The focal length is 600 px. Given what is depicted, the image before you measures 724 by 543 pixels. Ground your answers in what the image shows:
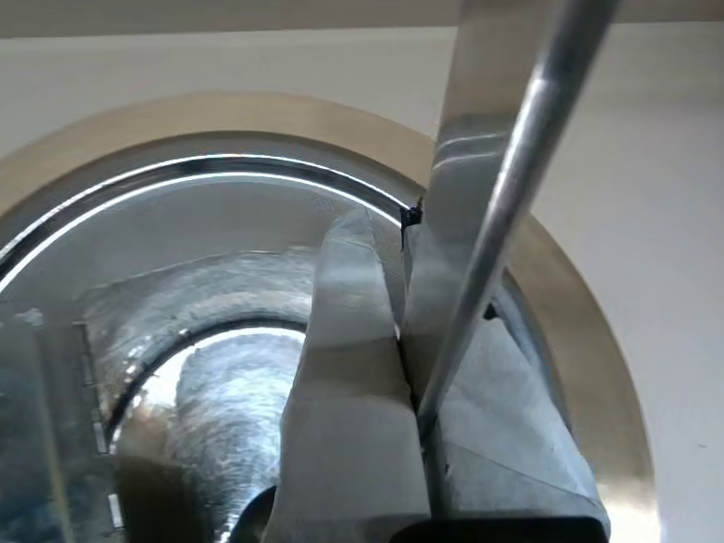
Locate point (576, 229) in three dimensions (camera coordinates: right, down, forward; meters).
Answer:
(0.099, -0.020, 0.281)

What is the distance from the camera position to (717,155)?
30.3cm

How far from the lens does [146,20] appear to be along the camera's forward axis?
272mm

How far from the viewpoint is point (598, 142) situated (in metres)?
0.299

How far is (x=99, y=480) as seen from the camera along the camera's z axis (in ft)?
0.521

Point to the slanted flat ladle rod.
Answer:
(453, 328)

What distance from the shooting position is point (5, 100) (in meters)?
0.263

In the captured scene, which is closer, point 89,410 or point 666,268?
point 89,410

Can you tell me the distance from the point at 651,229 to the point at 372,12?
16.9 centimetres

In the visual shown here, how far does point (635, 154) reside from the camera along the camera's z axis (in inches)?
11.80

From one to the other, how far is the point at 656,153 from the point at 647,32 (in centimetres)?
7.4

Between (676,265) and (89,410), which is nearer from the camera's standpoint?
(89,410)

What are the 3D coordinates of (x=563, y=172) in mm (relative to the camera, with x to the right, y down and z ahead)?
(97, -48, 291)

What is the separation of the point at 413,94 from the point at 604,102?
99 mm

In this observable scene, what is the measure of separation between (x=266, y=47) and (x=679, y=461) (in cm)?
25.9

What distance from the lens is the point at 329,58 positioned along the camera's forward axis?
292 mm

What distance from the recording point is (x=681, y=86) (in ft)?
1.033
